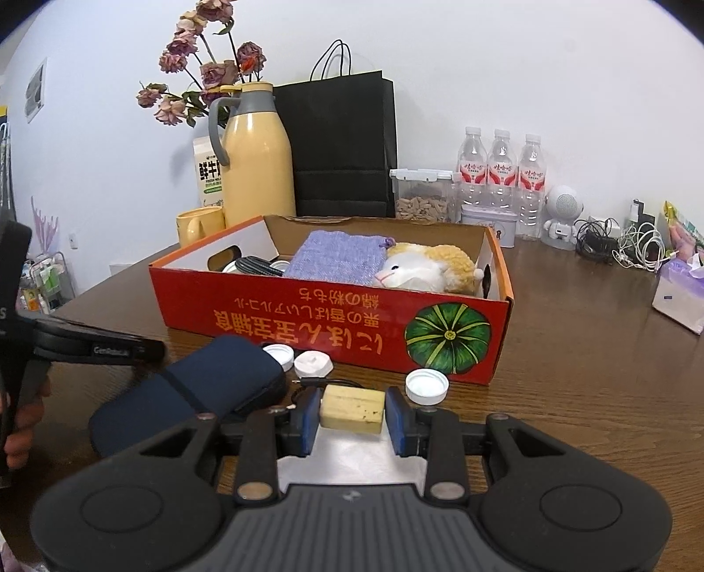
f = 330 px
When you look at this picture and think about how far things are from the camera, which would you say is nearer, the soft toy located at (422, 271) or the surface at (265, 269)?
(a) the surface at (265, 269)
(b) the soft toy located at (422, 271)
(b)
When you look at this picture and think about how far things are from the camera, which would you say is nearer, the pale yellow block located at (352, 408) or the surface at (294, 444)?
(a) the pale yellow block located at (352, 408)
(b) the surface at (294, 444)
(b)
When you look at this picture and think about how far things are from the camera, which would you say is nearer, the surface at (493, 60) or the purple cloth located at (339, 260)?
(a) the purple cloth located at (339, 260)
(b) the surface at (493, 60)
(a)
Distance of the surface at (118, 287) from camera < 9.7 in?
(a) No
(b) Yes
(a)
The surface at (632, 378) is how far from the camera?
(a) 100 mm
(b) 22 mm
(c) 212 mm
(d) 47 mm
(c)
